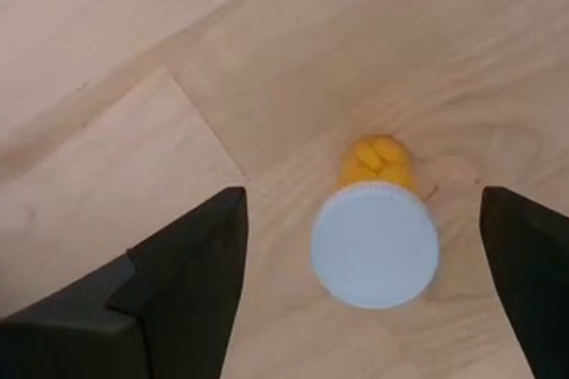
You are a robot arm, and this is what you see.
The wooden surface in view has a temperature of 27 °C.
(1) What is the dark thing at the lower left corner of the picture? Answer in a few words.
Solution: A black gripper finger
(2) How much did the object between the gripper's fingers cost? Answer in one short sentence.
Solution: The photo can't tell us what it cost.
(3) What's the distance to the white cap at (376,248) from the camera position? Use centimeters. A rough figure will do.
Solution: 10 cm
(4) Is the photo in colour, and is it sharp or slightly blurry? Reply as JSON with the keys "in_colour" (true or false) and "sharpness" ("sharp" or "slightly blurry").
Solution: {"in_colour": true, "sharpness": "slightly blurry"}
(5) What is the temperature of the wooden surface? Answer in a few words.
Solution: 27 °C
